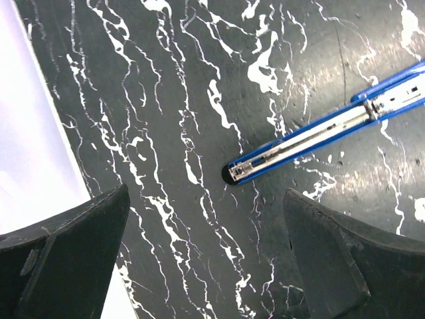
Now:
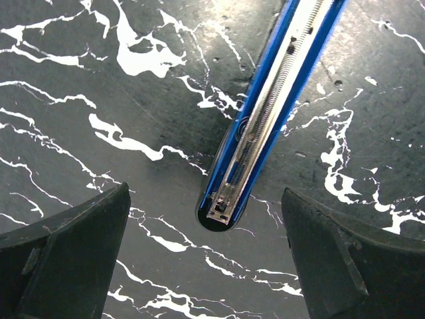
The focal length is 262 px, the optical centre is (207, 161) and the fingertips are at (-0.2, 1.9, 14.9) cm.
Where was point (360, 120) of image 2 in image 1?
[336, 189]
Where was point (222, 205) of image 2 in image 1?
[239, 171]
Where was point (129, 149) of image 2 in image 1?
[215, 111]
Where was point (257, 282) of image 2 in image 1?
[215, 234]
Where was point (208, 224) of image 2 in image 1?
[224, 174]
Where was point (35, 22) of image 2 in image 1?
[228, 21]
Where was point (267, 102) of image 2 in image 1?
[299, 141]
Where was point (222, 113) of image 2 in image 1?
[274, 131]
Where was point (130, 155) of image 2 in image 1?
[213, 114]
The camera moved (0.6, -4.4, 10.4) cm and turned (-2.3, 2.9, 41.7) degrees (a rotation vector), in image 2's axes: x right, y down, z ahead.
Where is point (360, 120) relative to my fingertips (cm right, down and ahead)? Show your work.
Same point in image 1: (336, 189)
Lens distortion: small
With the camera's turn undone = (336, 189) rotated by (2.3, -2.9, -41.7) degrees = (304, 92)
Disparity in x = 304 - 360 = -56 px
Pixels from centre = 304 - 207 = 97 px
Depth = (focal length * move right - pixels from centre * move ahead) / disparity = (262 * 0.6 - 97 * 10.4) / (-56) = (157.2 - 1008.8) / (-56) = -851.6 / (-56) = 15.2 cm
Right of the camera = (x - centre x) * depth / focal length = (360 - 207) * 15.2 / 262 = 8.9 cm
Down from the camera = (y - centre y) * depth / focal length = (120 - 161) * 15.2 / 262 = -2.4 cm
From the fingertips = (right, down, depth) - fingertips = (8.9, -2.4, 15.2) - (-0.2, 1.9, 14.9) = (9.1, -4.3, 0.3) cm
Between the fingers? no
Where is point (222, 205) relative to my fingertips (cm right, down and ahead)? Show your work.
Same point in image 1: (239, 171)
Lens distortion: small
With the camera's turn undone = (239, 171) rotated by (2.3, -2.9, -41.7) degrees = (222, 142)
Disparity in y = 142 - 205 = -63 px
Pixels from centre = 142 - 161 = -19 px
Depth = (focal length * move down - pixels from centre * move ahead) / disparity = (262 * (-4.4) - (-19) * 10.4) / (-63) = (-1152.8 - (-197.6)) / (-63) = -955.2 / (-63) = 15.2 cm
Right of the camera = (x - centre x) * depth / focal length = (222 - 207) * 15.2 / 262 = 0.9 cm
Down from the camera = (y - centre y) * depth / focal length = (205 - 161) * 15.2 / 262 = 2.6 cm
From the fingertips = (right, down, depth) - fingertips = (0.9, 2.6, 15.2) - (-0.2, 1.9, 14.9) = (1.1, 0.7, 0.3) cm
Between the fingers? yes
